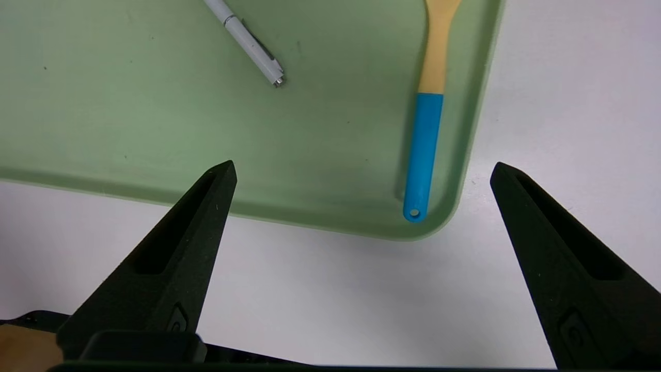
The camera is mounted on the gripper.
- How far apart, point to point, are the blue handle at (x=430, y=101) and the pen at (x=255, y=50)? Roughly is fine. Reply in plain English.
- The blue handle at (x=430, y=101) and the pen at (x=255, y=50) are 11 centimeters apart.
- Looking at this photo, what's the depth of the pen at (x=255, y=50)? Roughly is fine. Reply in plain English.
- The scene depth at the pen at (x=255, y=50) is 20 centimeters.
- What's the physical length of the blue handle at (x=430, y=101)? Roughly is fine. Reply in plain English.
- The object referred to as the blue handle at (x=430, y=101) is roughly 8 centimeters long.
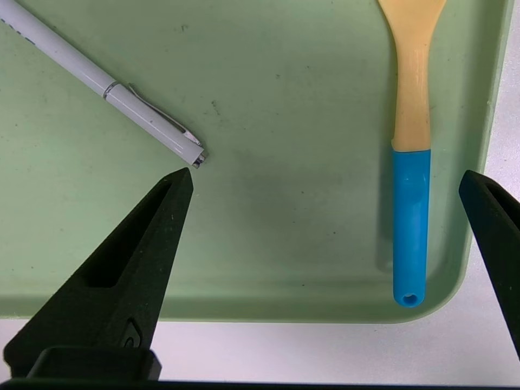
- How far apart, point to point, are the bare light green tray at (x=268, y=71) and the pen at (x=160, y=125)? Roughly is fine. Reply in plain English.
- The bare light green tray at (x=268, y=71) and the pen at (x=160, y=125) are 5 centimeters apart.
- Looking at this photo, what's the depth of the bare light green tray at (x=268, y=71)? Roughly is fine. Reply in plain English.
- The scene depth at the bare light green tray at (x=268, y=71) is 14 centimeters.
